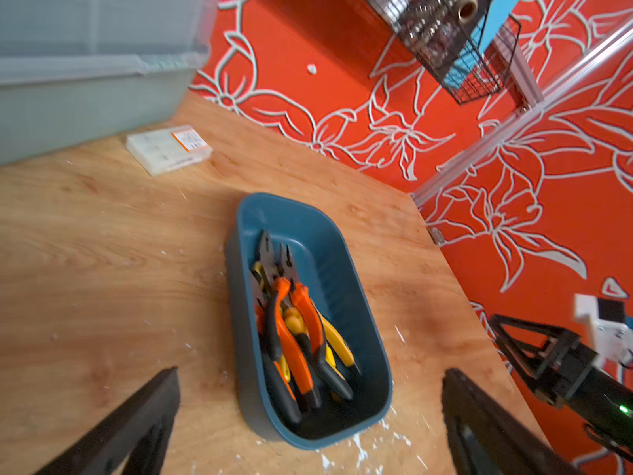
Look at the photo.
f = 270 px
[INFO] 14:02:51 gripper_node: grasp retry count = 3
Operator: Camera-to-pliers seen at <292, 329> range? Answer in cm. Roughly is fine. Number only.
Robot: 29
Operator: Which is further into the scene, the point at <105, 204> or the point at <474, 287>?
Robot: point at <474, 287>
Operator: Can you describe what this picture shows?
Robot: A blue bin holding several pliers with orange, black and yellow handles sits on a wooden table, with a red floral-patterned surface and part of another robot gripper in the background.
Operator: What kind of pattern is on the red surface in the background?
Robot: White outlined flowers
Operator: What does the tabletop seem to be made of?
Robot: Wood
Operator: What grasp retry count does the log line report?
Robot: 3
